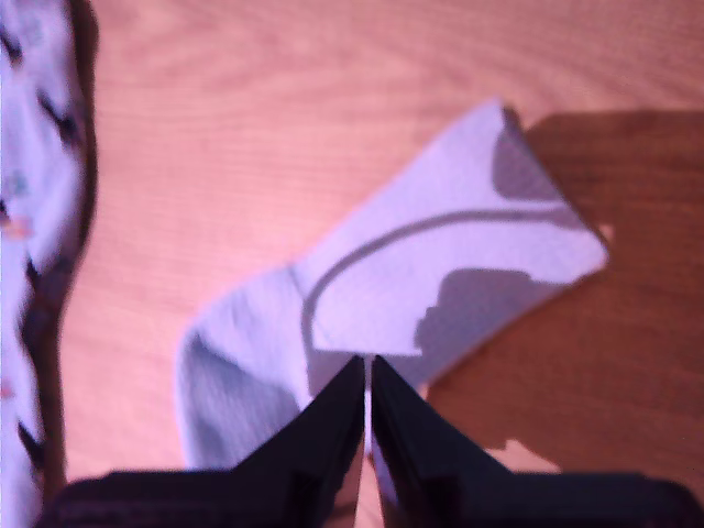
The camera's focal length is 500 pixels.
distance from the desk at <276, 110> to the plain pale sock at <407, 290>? 87 mm
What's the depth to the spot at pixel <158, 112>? 201 mm
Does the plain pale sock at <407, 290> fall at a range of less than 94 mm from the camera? nope
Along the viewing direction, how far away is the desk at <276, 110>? 195 mm
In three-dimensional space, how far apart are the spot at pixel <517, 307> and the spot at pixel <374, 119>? 88 mm
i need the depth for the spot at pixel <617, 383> 176 mm
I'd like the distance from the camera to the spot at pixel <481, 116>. 182 mm
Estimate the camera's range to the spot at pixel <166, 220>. 201 mm
